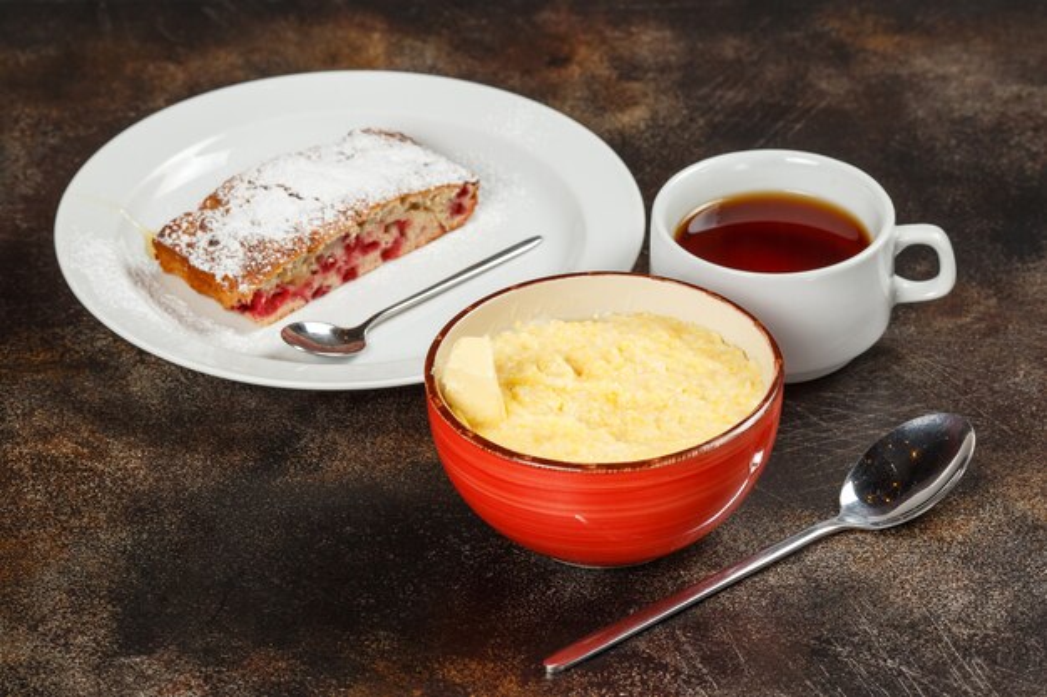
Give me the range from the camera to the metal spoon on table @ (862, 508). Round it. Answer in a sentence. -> The depth of the metal spoon on table @ (862, 508) is 77 cm.
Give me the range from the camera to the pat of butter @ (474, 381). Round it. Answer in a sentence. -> The depth of the pat of butter @ (474, 381) is 72 cm.
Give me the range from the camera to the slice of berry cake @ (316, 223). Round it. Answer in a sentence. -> The depth of the slice of berry cake @ (316, 223) is 91 cm.
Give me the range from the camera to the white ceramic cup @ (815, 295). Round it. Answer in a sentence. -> The depth of the white ceramic cup @ (815, 295) is 79 cm.
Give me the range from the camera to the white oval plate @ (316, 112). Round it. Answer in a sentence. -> The depth of the white oval plate @ (316, 112) is 101 cm.
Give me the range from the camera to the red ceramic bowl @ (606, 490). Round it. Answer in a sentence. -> The depth of the red ceramic bowl @ (606, 490) is 70 cm.
